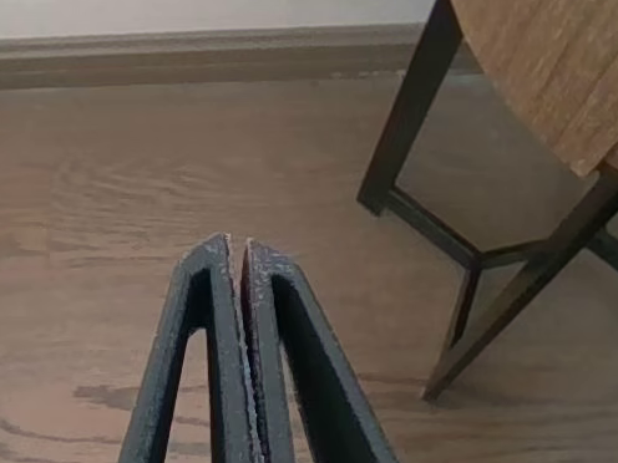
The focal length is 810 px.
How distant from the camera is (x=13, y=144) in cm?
97.5

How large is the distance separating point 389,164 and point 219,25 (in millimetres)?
277

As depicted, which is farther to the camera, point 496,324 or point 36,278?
point 36,278

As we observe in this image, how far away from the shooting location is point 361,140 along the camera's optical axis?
103.7cm

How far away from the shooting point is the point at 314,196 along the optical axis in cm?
99.9

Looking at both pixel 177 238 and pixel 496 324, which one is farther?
pixel 177 238

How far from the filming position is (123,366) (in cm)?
88.6

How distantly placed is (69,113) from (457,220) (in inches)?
19.62

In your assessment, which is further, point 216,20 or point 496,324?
point 216,20

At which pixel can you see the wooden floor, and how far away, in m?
(20,331), 0.886 m

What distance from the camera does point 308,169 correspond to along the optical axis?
1013 millimetres

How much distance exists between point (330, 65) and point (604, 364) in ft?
1.557

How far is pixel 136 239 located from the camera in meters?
0.949

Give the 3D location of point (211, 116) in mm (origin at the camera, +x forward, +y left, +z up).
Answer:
(1026, 125, 144)

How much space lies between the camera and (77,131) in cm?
99.5

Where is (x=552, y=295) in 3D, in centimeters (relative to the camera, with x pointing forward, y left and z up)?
(97.8, -27.2, -7.5)

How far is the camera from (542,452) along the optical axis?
0.894 m

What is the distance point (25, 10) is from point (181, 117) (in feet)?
0.744
